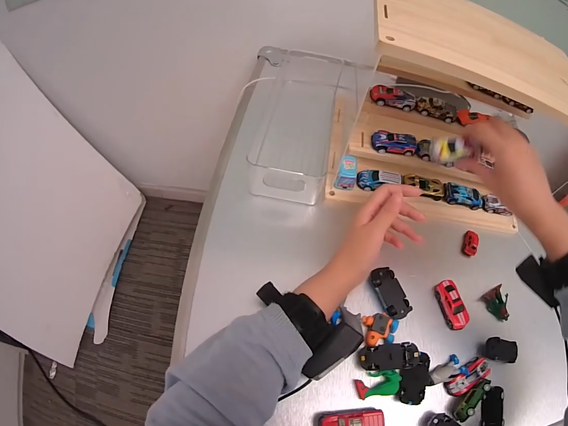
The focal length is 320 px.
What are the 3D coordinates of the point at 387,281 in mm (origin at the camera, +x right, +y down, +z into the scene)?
(123, 83, 359)

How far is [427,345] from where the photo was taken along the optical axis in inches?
13.14

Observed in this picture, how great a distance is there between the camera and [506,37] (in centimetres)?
26.4

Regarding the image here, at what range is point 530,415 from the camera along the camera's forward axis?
0.897 feet

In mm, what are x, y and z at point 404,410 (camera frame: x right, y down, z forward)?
(130, 236, 300)

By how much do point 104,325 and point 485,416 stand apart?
1.178 m

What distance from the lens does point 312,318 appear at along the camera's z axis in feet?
0.984

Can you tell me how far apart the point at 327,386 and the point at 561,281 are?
286 mm

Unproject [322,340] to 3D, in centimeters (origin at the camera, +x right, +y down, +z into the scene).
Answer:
(3.4, 12.8, 29.8)

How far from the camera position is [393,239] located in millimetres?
359

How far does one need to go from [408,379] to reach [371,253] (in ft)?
0.505

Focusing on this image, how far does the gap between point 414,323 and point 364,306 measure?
0.069 m

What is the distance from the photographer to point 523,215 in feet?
0.795

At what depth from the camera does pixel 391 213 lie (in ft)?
1.059

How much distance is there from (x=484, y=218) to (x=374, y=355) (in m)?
0.283

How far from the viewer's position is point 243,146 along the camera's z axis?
462mm

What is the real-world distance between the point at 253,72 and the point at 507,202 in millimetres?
493

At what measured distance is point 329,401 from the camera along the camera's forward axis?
12.02 inches
